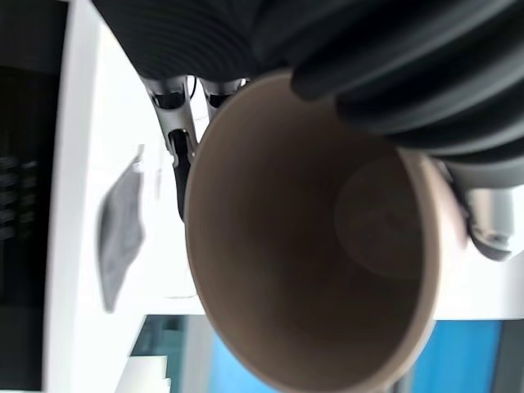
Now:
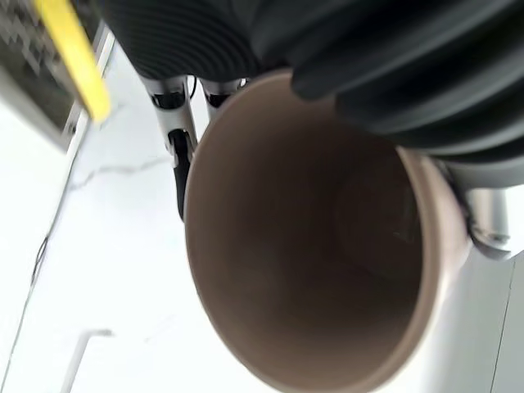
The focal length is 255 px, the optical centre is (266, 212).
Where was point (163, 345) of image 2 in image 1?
hidden
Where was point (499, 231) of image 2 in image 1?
on the gripper
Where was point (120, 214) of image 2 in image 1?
hidden
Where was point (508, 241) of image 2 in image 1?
on the gripper
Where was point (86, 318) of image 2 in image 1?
hidden
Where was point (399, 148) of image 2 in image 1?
on the gripper
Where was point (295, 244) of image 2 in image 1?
moved
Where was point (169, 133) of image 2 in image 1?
on the gripper
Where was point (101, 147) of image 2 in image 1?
hidden
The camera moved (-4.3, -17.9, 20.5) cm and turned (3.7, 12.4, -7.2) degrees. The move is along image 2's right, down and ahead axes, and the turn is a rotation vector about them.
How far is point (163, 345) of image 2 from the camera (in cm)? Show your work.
In image 1: hidden, so can't triangulate
Estimated depth ≈ 70.5 cm
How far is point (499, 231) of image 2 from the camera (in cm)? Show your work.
In image 1: it moves with the camera, so can't triangulate
Estimated depth ≈ 7.9 cm
